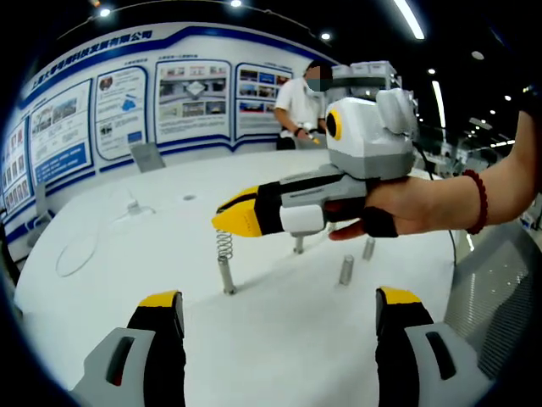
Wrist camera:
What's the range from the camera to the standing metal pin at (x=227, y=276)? 18.8 cm.
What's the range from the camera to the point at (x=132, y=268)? 21.5 cm.
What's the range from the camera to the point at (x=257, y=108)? 223.4 cm.
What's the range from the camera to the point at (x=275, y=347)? 14.1 cm.
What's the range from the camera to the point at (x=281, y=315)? 17.8 cm.
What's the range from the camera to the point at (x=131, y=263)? 22.5 cm.
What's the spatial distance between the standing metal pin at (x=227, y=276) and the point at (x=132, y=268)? 18.6 cm.
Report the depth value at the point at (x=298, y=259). 26.6 cm.
